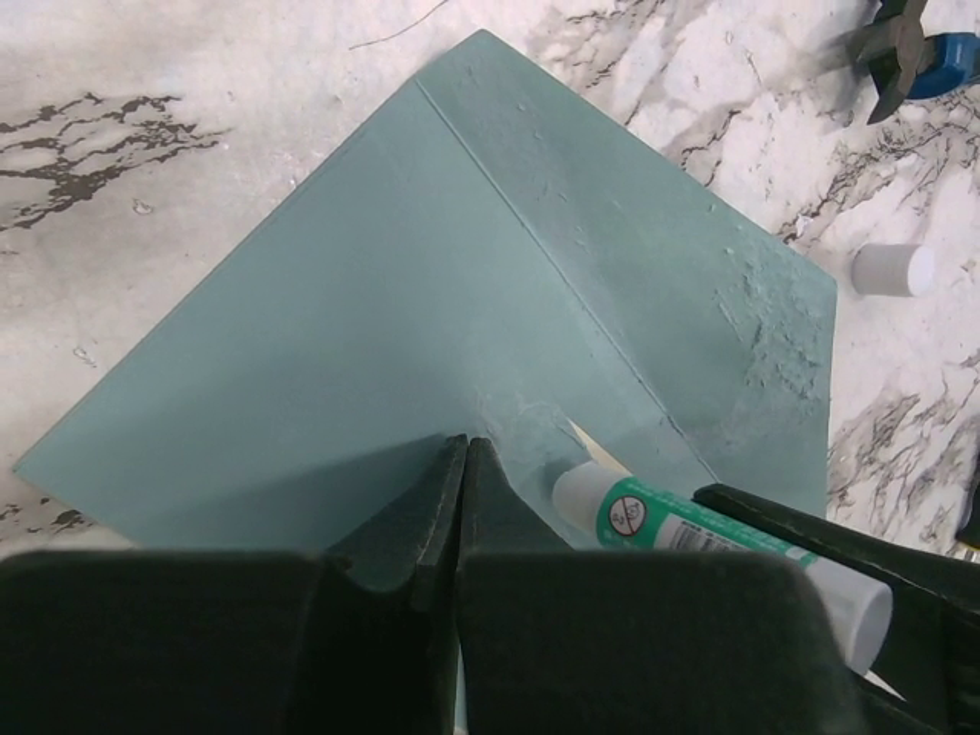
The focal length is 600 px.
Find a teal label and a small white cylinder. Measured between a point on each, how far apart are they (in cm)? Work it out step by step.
Teal label: pixel (640, 516), depth ≈ 14.1 cm
Small white cylinder: pixel (882, 268), depth ≈ 22.6 cm
Offset across the image ≈ 13.5 cm
Depth offset = 22.6 − 14.1 = 8.5 cm
Distance = √(offset across the image² + depth offset²) = √(13.5² + 8.5²) = 16.0 cm
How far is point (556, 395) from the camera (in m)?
0.17
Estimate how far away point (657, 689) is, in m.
0.03
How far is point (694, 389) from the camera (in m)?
0.20
